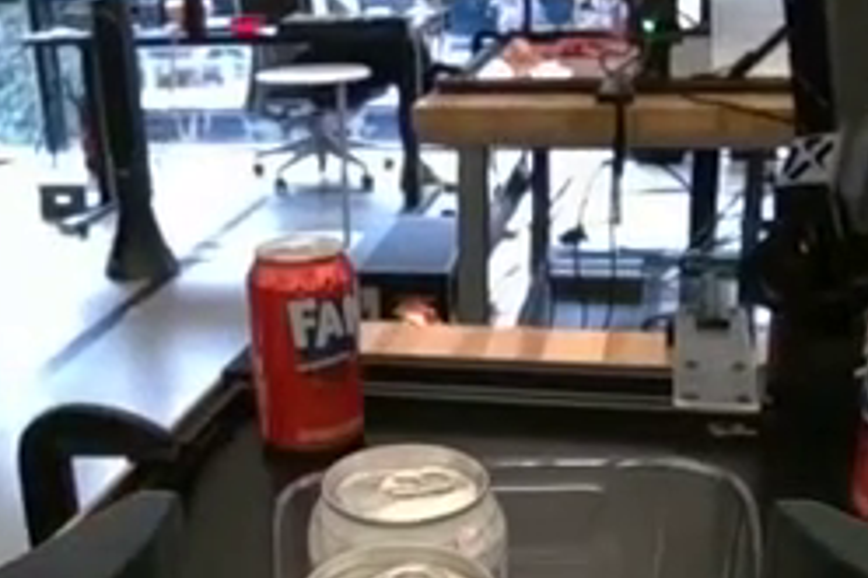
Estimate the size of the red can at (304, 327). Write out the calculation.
Real span ≈ 13.1 cm
Edges: (301, 236), (309, 449)
Span in pixels = sqrt((309 - 301)^2 + (449 - 236)^2) = 213 px
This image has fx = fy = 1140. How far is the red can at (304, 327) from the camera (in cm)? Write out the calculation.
Distance from the camera = focal length * real span / span in pixels = 1140 * 13.1 / 213 = 70.1 cm
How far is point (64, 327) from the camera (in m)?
3.453
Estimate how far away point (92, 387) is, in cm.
299.5
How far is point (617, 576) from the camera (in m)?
0.446
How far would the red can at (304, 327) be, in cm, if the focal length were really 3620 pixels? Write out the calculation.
Distance from the camera = focal length * real span / span in pixels = 3620 * 13.1 / 213 = 222.6 cm
